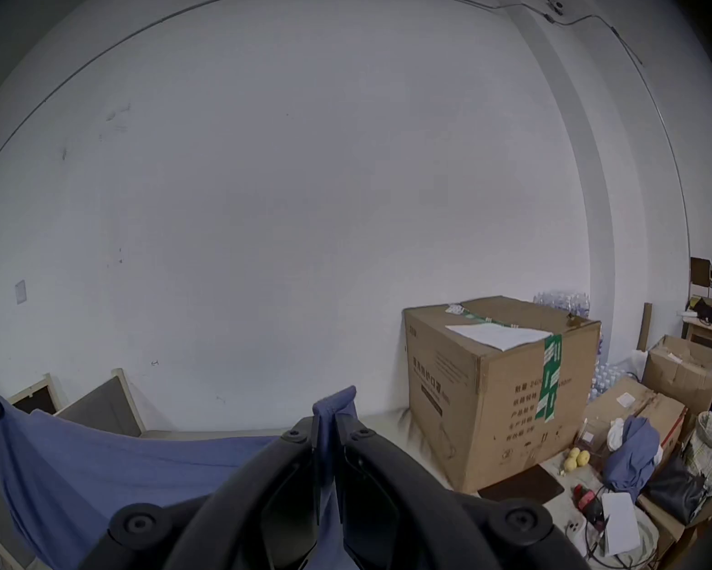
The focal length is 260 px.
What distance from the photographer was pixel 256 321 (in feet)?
3.560

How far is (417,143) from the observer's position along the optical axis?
1107 mm

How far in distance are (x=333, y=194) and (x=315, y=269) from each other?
0.339 metres

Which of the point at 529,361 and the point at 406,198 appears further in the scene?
the point at 406,198

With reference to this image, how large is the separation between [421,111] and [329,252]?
85.8 cm

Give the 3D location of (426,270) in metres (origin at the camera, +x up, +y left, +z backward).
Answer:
(0.068, -0.326, -1.165)

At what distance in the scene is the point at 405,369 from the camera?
1.196m

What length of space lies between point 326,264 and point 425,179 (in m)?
0.608

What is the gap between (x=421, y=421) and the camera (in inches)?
39.88

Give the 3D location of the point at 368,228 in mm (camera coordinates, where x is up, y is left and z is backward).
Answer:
(245, -57, -1115)

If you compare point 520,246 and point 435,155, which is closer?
point 435,155

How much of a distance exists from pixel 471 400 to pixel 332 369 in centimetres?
69.5

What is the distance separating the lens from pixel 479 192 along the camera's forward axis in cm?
116.3

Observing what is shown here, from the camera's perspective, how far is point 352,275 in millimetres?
1125

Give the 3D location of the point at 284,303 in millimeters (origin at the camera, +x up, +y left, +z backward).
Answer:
(-79, 311, -1097)

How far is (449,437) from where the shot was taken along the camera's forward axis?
0.725 metres

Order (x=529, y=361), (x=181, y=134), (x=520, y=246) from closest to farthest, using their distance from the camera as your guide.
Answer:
(x=529, y=361)
(x=181, y=134)
(x=520, y=246)

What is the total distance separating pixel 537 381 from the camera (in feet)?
1.987

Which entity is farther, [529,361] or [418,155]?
[418,155]

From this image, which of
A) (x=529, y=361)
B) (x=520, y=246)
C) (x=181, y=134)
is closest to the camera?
(x=529, y=361)

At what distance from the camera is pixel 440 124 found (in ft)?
3.646

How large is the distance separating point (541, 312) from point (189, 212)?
5.103 feet

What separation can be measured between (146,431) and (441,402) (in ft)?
5.066
